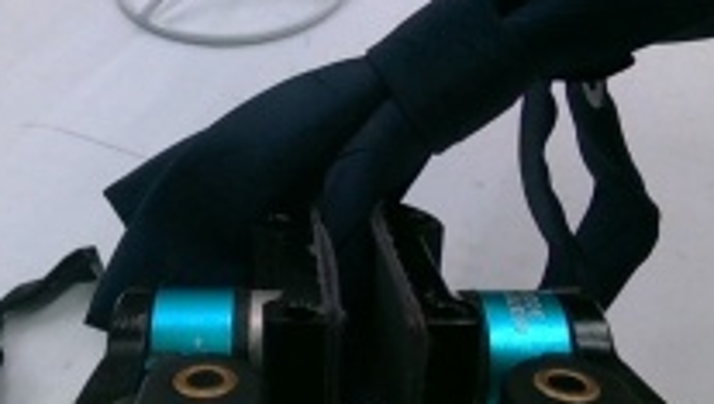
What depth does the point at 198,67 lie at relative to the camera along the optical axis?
0.374 m

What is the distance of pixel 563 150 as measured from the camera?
0.344 m

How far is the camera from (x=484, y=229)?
30.9 centimetres

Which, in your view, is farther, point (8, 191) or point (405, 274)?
point (8, 191)

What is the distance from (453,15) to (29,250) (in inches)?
9.72

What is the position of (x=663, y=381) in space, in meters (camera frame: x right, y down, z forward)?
(0.104, 0.062, 0.267)

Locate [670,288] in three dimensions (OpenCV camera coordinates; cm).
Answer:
(11.6, 3.3, 29.5)

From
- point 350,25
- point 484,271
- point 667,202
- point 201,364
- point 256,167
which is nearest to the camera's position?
point 201,364

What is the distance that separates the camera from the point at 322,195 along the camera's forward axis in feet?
0.298

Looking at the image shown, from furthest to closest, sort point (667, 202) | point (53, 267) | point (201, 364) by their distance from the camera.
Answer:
1. point (667, 202)
2. point (53, 267)
3. point (201, 364)

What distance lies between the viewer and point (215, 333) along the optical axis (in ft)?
0.265

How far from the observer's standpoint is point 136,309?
84 mm

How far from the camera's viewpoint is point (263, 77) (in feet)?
1.214

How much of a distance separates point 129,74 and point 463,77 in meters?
0.310

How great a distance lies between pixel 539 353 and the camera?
0.276 feet

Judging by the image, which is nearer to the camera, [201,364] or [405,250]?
[201,364]

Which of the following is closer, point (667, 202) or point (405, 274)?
point (405, 274)

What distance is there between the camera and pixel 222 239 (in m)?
0.090

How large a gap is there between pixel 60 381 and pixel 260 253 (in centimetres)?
19.4

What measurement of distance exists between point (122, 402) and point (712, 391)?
0.792ft

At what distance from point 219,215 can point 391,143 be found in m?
0.022

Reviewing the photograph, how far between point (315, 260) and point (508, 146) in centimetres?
26.8

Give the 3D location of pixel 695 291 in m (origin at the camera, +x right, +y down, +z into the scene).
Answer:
(0.125, 0.034, 0.295)
